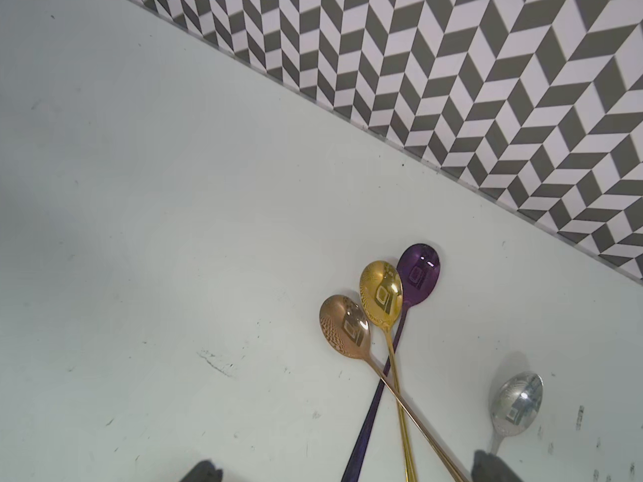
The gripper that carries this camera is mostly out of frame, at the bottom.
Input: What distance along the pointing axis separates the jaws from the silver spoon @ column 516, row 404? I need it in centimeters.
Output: Approx. 15.3 centimeters.
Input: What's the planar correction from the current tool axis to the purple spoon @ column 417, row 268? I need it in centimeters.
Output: Right: 9.2 centimeters and down: 5.2 centimeters.
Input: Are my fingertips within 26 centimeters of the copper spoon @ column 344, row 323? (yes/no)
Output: Yes.
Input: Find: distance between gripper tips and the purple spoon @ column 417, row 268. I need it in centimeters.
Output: Approx. 26.2 centimeters.
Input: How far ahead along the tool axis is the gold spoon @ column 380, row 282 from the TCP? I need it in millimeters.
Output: Approx. 217 millimeters.
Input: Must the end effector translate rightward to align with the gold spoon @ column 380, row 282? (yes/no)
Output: Yes.
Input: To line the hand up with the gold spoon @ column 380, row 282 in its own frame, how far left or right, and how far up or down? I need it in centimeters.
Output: Right: 5.2 centimeters and down: 5.5 centimeters.
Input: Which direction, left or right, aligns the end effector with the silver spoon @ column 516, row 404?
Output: Right.
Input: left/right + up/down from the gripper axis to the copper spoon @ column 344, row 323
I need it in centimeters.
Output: Right: 1.7 centimeters and down: 7.9 centimeters.
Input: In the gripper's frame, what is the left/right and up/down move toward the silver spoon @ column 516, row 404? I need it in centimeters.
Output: Right: 16.4 centimeters and down: 13.2 centimeters.
